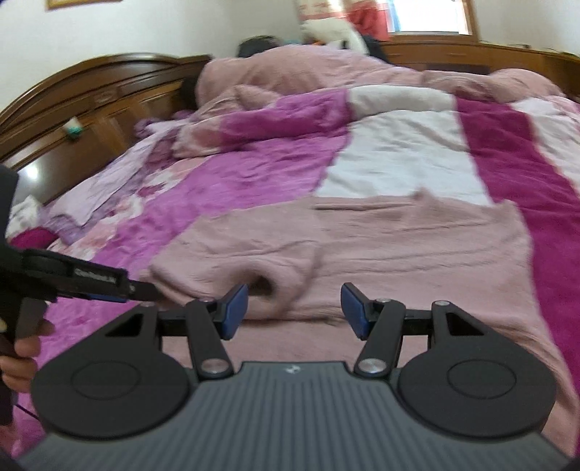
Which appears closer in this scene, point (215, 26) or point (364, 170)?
point (364, 170)

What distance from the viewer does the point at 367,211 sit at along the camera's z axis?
35.6 centimetres

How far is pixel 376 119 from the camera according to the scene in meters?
0.61

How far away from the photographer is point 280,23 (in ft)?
7.27

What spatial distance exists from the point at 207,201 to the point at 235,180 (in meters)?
0.08

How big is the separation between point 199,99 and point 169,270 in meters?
1.35

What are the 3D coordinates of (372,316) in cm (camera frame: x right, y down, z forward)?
(2.7, 3.3, 8.8)

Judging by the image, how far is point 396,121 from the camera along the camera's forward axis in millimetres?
558

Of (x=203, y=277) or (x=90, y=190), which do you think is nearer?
(x=203, y=277)

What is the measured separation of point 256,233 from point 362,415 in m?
0.34

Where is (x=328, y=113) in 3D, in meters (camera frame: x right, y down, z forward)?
(0.090, -0.294, 0.677)

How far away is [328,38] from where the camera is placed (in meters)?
1.92

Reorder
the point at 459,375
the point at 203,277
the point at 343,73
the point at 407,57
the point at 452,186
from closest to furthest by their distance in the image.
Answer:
the point at 459,375 → the point at 203,277 → the point at 452,186 → the point at 343,73 → the point at 407,57

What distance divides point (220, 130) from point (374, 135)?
445 mm

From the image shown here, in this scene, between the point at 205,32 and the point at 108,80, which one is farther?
the point at 205,32

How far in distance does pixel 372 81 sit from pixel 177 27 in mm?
1596

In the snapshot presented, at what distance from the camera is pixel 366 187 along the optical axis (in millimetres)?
412

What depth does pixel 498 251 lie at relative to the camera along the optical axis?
222mm

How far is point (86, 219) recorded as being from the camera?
22.39 inches

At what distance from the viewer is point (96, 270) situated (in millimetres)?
147

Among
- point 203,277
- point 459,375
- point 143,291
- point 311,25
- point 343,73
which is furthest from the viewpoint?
point 311,25

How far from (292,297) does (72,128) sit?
125.5cm

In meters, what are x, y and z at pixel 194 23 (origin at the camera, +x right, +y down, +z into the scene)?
(-0.822, -1.640, 1.639)
